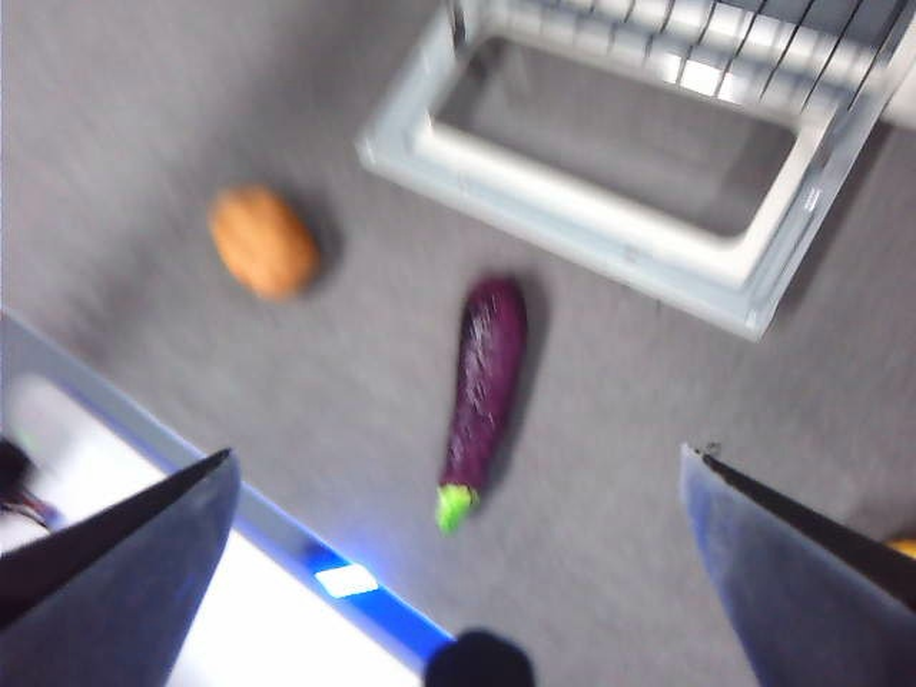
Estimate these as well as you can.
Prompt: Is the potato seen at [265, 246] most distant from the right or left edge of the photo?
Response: right

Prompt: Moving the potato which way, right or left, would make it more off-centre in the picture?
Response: left

